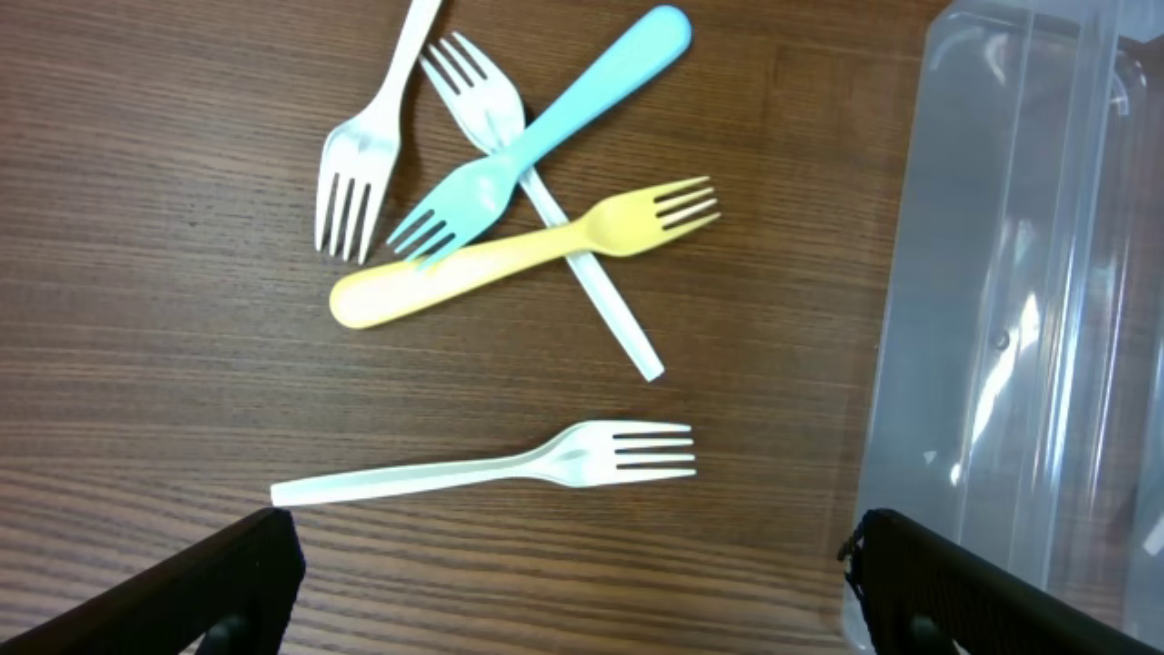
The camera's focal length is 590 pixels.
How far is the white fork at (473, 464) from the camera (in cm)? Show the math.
Real size ≈ 16.8 cm
Opposite edges: (276, 484), (690, 444)
Size in pixels = √((690 − 276)² + (484 − 444)²) = 416 px
Distance = focal length × real size / size in pixels = 590 × 16.8 / 416 = 23.8 cm
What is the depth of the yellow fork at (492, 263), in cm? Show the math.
Real size ≈ 16.3 cm
Opposite edges: (334, 311), (714, 198)
Size in pixels = √((714 − 334)² + (311 − 198)²) = 396 px
Distance = focal length × real size / size in pixels = 590 × 16.3 / 396 = 24.3 cm
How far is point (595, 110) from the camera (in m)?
0.24
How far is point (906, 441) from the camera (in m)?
0.26
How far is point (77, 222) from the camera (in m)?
0.23
